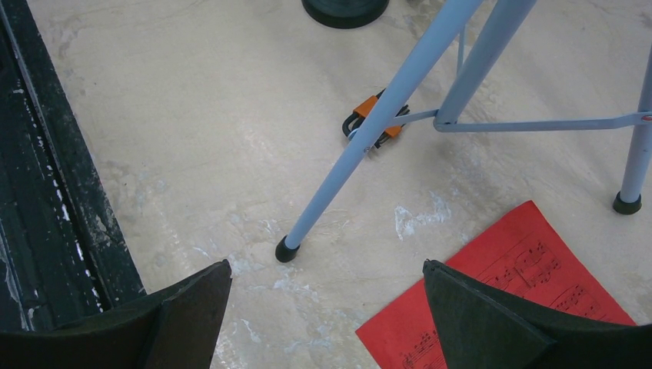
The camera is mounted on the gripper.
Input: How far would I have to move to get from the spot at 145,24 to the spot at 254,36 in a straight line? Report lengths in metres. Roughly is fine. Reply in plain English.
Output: In the real scene, the spot at 145,24 and the spot at 254,36 are separated by 0.14 m, point to point.
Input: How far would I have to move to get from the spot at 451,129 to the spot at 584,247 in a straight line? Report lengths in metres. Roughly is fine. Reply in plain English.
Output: In the real scene, the spot at 451,129 and the spot at 584,247 are separated by 0.17 m, point to point.
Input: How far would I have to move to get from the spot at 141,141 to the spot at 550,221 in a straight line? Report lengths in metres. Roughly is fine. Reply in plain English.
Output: In the real scene, the spot at 141,141 and the spot at 550,221 are separated by 0.43 m, point to point.
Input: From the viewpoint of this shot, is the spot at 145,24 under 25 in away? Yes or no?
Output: Yes
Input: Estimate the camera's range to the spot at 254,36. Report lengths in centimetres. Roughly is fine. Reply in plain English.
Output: Along the camera's viewing axis, the spot at 254,36 is 40 cm out.
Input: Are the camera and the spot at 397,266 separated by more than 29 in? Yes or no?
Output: No
